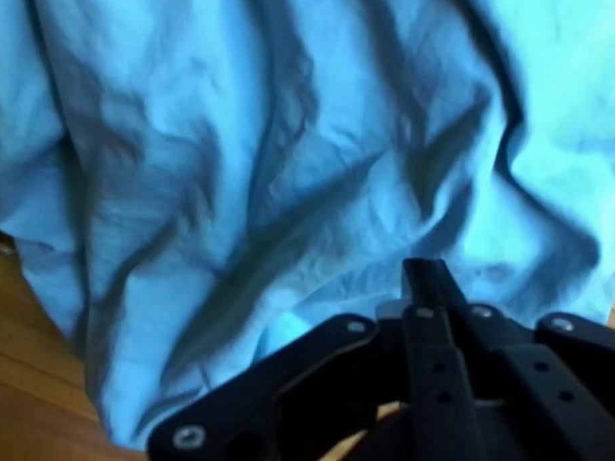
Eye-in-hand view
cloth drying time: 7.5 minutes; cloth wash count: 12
<question>So which is further, point (118, 289) or point (497, 210)?</question>
<answer>point (118, 289)</answer>
<question>I need the actual distance from point (81, 323) to the blue cloth near (309, 176), not the on-screen one. Give it in millimetres.</question>
<answer>186</answer>
<question>How far are point (74, 293) and point (219, 349) from each other in millimetres?</question>
<answer>112</answer>
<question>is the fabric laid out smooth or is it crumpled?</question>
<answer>crumpled, with lots of folds</answer>
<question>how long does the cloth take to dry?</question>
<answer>The cloth takes 7.5 minutes to dry.</answer>
<question>ok so point (81, 323) and point (219, 349), which one is further away from the camera in this shot</question>
<answer>point (81, 323)</answer>
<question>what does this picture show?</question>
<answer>A close-up of a black gripper over a wrinkled blue cloth on a wooden surface.</answer>
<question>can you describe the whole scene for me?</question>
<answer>A rumpled piece of light blue fabric covers most of the view, lying on a brown wooden surface. A black gripper with visible screws reaches in from the bottom right. The light is brighter towards the right side.</answer>
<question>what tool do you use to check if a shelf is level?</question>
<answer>a spirit level</answer>
